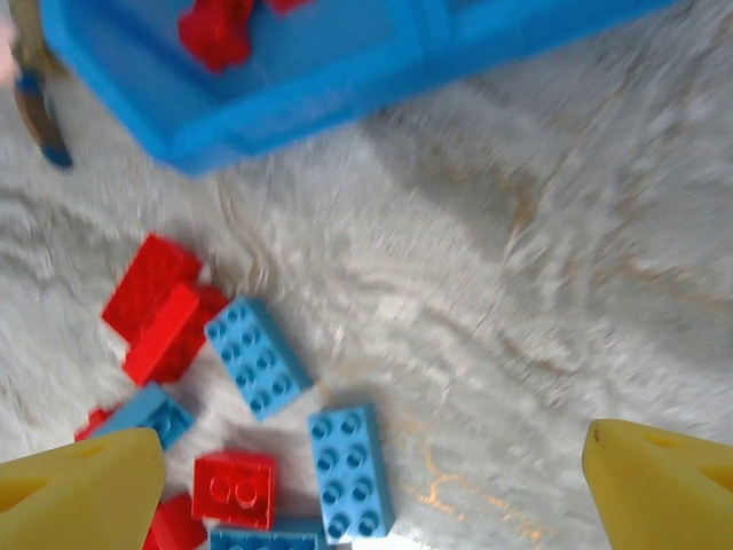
**Would the smooth bright blue bin near (204,120) be described as being to the right of the gripper?
A. No B. Yes**
A.

**In the frame, is the red lego near (233,480) left or right of the gripper jaws?
A. left B. right**
A.

**When the smooth bright blue bin near (204,120) is moved to the red lego near (233,480), is the motion up or down in the image?
A. down B. up**
A.

